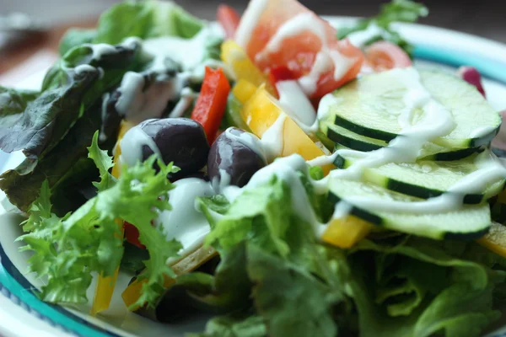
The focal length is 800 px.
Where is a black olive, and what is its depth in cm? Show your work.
Location: (177, 143)
Endpoints: (142, 122), (205, 160)
Size in pixels = sqrt((205 - 142)^2 + (160 - 122)^2) = 74 px
Actual size: about 2.1 cm
Depth = focal length * actual size / size in pixels = 800 * 2.1 / 74 = 22.7 cm
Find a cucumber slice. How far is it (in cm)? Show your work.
Location: (387, 104)
Endpoints: (331, 106), (500, 118)
Size in pixels = sqrt((500 - 331)^2 + (118 - 106)^2) = 169 px
Actual size: about 5.1 cm
Depth = focal length * actual size / size in pixels = 800 * 5.1 / 169 = 24.1 cm
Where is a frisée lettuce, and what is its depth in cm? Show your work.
Location: (100, 232)
Endpoints: (36, 274), (176, 169)
Size in pixels = sqrt((176 - 36)^2 + (274 - 169)^2) = 175 px
Actual size: about 4.5 cm
Depth = focal length * actual size / size in pixels = 800 * 4.5 / 175 = 20.6 cm
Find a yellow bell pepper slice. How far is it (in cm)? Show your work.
Location: (110, 281)
Endpoints: (100, 312), (124, 121)
Size in pixels = sqrt((124 - 100)^2 + (312 - 121)^2) = 193 px
Actual size: about 5.0 cm
Depth = focal length * actual size / size in pixels = 800 * 5.0 / 193 = 20.7 cm
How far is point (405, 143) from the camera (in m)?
0.218
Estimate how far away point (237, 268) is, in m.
0.194
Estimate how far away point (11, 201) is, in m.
0.235
